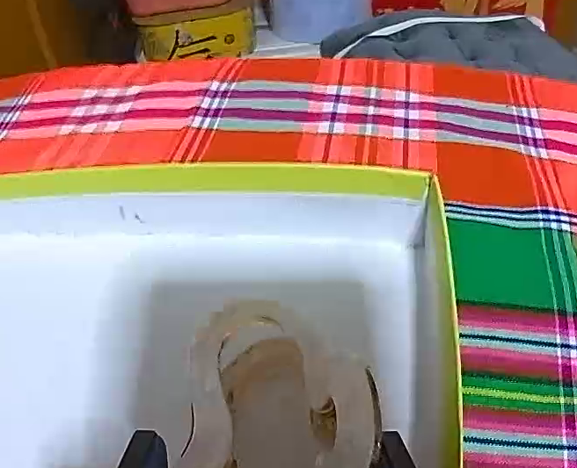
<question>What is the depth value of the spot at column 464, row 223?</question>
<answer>~209 mm</answer>
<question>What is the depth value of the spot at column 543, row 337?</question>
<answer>~168 mm</answer>
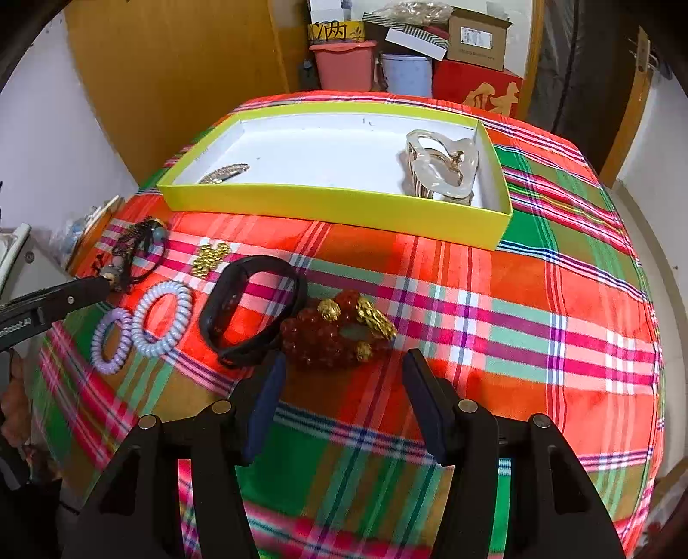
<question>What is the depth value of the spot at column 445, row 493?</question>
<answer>~87 mm</answer>
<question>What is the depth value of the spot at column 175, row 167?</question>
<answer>~196 mm</answer>
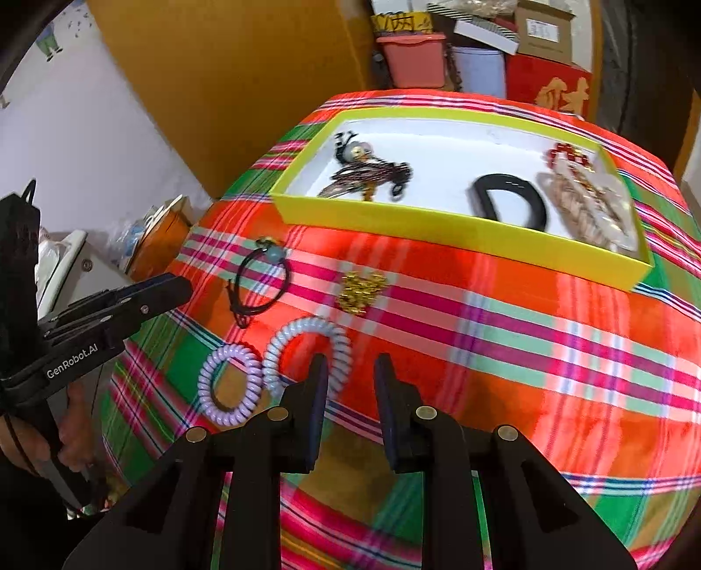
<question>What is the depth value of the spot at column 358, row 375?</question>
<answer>~139 mm</answer>
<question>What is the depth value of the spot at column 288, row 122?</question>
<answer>~692 mm</answer>
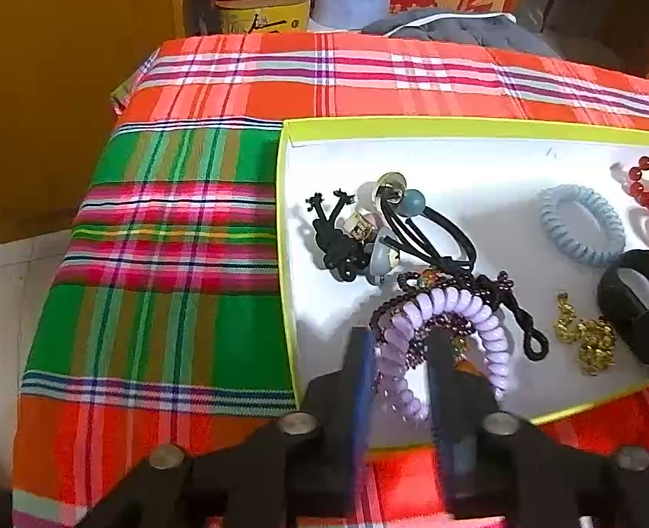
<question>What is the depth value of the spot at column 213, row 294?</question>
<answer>~181 mm</answer>
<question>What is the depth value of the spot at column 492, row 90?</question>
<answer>~283 mm</answer>
